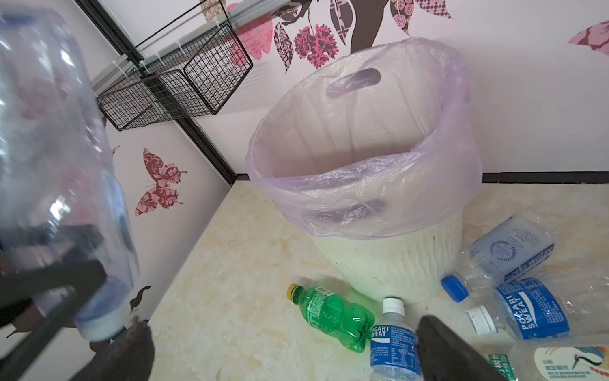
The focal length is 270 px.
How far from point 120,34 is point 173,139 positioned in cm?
27.8

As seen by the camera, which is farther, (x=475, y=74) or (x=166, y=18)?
(x=166, y=18)

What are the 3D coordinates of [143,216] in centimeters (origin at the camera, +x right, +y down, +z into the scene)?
(-44.8, 6.7, 73.1)

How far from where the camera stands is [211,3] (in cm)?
50.5

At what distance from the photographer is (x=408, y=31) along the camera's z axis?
1.445 ft

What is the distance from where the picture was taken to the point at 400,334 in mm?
390

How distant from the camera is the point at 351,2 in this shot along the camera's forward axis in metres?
0.433

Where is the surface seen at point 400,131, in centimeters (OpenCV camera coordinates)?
(16.0, -9.5, 47.3)

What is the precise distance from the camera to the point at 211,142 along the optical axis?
872 millimetres

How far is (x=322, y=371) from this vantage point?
17.98 inches

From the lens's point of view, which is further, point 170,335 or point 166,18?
point 170,335

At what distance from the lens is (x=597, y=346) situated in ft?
1.016

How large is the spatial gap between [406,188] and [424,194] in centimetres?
2.2

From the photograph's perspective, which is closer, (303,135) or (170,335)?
(303,135)

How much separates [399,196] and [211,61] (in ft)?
1.691

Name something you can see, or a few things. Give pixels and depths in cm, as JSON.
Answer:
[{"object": "bin", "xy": [450, 126], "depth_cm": 24.0}]

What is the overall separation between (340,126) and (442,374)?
438 millimetres

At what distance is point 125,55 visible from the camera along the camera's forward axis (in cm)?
64.1
